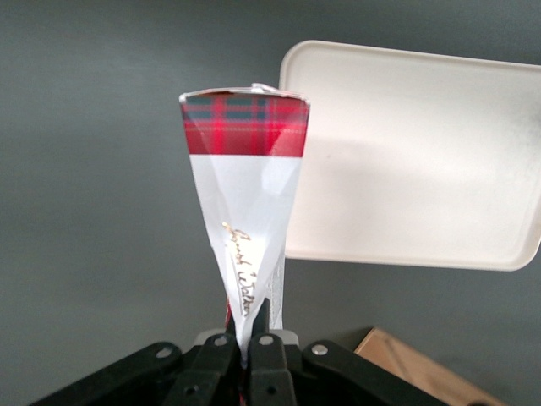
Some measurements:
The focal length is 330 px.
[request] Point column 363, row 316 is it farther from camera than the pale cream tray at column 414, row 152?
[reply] yes
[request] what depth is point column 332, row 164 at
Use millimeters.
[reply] approx. 414 millimeters
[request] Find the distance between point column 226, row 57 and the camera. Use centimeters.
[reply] approx. 37.6 centimeters
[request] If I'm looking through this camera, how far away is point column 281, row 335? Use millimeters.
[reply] approx. 137 millimeters
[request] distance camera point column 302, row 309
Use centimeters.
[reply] approx. 47.4 centimeters
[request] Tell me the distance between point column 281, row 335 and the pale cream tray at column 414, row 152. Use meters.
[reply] approx. 0.352 meters
